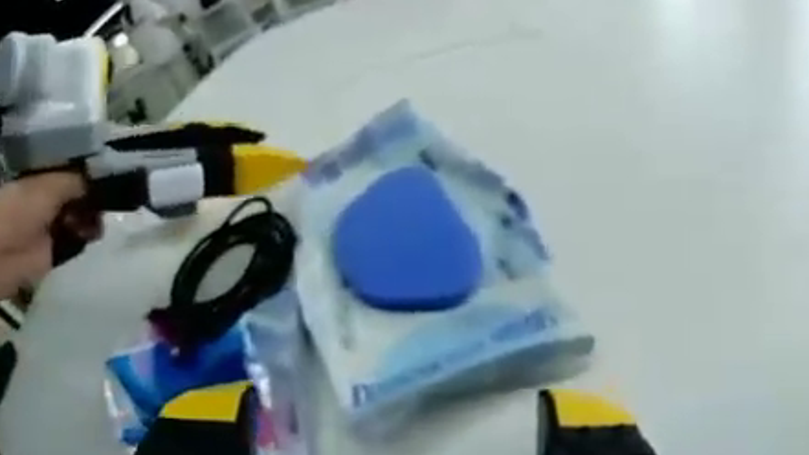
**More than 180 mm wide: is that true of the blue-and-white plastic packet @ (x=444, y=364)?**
No

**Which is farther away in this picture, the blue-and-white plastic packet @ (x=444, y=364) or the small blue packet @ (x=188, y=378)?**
The small blue packet

